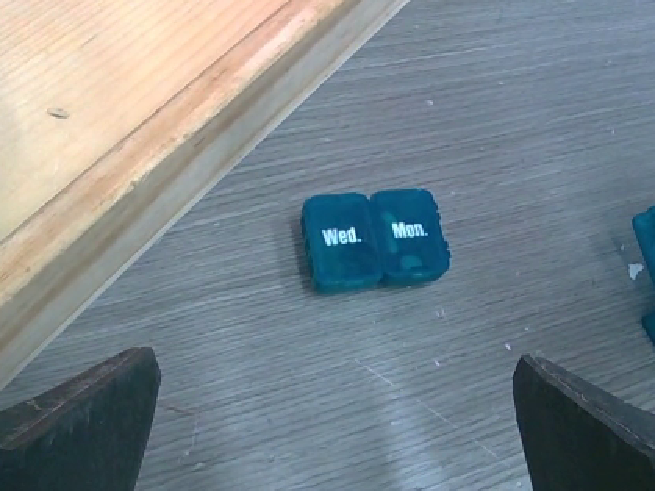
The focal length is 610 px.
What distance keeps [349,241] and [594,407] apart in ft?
0.506

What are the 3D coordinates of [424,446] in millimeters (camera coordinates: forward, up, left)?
(240, -81, -39)

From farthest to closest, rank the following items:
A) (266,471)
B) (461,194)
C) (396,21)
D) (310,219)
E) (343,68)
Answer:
(396,21) → (343,68) → (461,194) → (310,219) → (266,471)

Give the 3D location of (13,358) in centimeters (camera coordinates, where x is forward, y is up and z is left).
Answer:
(21.7, -4.0, 11.2)

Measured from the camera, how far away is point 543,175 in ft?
1.018

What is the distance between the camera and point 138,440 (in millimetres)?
134

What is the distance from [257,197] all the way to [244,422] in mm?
100

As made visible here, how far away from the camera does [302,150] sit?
292mm

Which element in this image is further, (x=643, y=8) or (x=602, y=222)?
(x=643, y=8)

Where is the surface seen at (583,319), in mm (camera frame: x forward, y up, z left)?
(278, -34, -119)

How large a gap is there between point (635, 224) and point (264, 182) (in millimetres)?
165

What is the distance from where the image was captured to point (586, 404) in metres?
0.105

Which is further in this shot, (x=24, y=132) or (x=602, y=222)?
(x=602, y=222)

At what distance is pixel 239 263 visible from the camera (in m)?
0.262

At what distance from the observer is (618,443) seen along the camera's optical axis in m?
0.091

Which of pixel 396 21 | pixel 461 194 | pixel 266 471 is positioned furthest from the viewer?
pixel 396 21

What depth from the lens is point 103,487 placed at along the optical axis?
114 mm

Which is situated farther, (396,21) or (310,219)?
(396,21)

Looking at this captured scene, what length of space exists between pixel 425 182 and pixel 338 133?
0.158ft

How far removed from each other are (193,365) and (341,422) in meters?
0.063

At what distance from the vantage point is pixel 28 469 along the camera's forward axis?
0.285ft

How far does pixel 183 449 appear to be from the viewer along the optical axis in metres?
0.226

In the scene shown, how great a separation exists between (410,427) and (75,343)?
0.447ft
